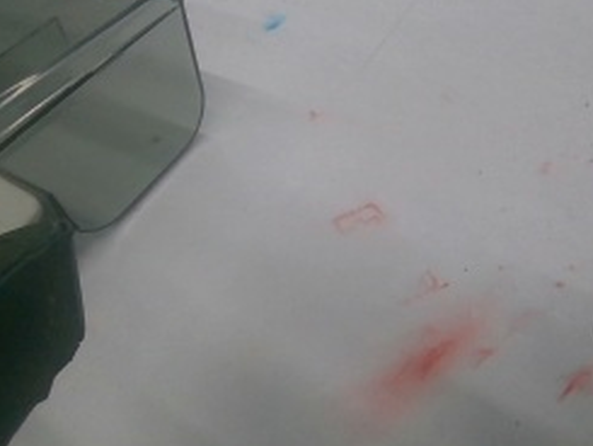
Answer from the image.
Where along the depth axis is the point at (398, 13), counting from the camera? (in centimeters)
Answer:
The point at (398, 13) sits about 20.9 centimeters away.
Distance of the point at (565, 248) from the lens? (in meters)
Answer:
Depth: 0.136 meters.
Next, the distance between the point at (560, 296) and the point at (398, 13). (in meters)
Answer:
Somewhere around 0.132 meters.
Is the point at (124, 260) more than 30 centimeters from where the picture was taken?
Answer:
No.
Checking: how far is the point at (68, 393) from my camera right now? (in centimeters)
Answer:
The point at (68, 393) sits about 12.2 centimeters away.
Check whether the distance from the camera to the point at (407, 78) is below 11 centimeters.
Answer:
No.
